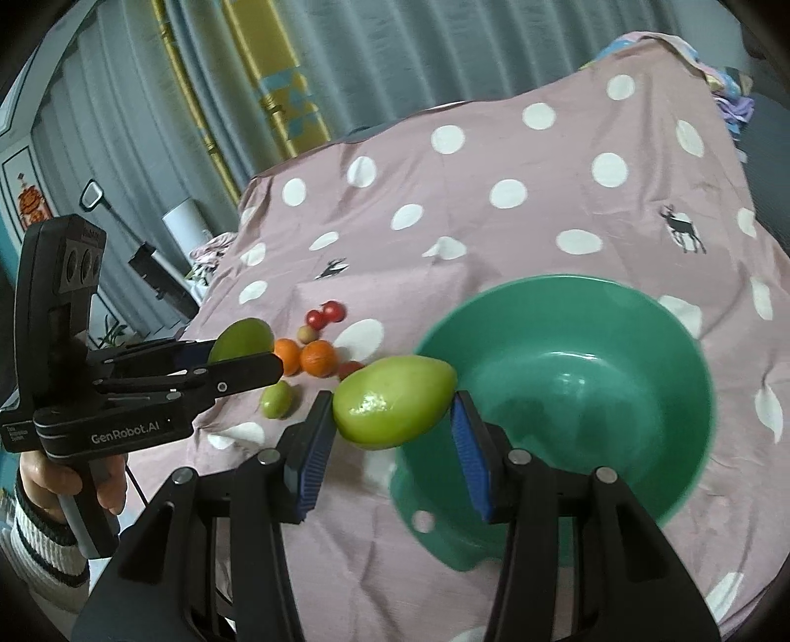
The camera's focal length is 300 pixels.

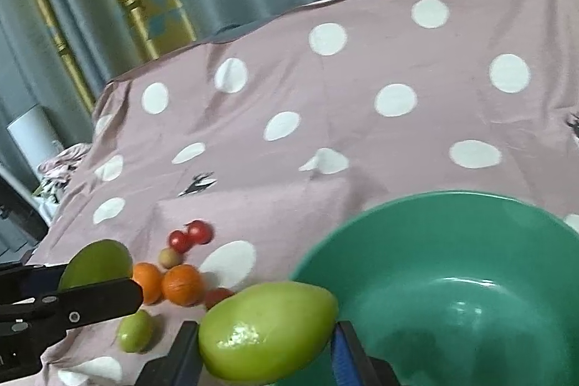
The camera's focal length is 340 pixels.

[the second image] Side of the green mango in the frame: left.
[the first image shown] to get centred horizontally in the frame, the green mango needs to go right.
